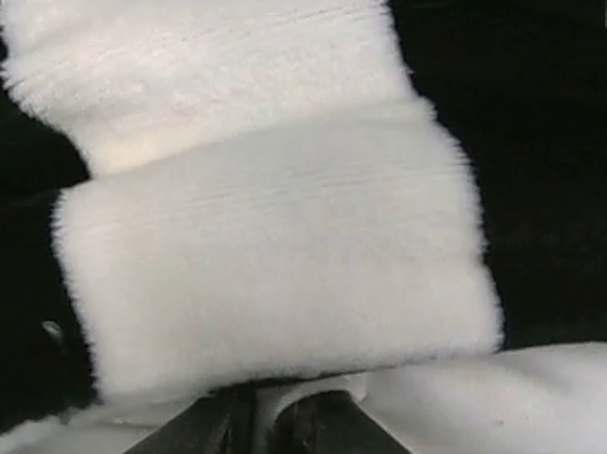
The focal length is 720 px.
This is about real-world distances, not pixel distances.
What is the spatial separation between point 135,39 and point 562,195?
7.3cm

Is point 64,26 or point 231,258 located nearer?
point 231,258

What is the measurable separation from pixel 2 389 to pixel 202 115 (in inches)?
2.13

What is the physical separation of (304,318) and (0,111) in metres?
0.065

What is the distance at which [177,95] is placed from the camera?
11.9 centimetres

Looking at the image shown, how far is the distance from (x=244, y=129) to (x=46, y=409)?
2.15 inches

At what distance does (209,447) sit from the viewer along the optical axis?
0.088 m

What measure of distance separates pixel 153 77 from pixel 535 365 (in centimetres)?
8.4

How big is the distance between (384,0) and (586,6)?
35 mm

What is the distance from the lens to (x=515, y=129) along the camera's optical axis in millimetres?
114

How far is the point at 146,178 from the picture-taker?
4.51 inches

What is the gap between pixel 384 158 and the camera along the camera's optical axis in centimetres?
11.0

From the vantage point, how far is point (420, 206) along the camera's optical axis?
107mm

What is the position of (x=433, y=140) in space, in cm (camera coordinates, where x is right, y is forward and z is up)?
(2.0, 11.2, 1.3)

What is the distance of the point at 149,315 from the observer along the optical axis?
107mm

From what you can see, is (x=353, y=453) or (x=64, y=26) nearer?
(x=353, y=453)

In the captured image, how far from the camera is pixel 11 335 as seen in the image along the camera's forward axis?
0.110m

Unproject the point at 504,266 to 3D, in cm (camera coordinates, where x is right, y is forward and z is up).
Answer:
(2.9, 10.4, -0.6)

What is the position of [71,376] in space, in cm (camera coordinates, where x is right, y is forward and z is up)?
(-3.6, 10.9, -2.3)

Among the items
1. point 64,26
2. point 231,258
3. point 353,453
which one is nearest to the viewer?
point 353,453

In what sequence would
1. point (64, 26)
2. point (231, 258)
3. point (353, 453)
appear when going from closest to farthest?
point (353, 453) < point (231, 258) < point (64, 26)

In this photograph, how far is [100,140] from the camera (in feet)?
0.400
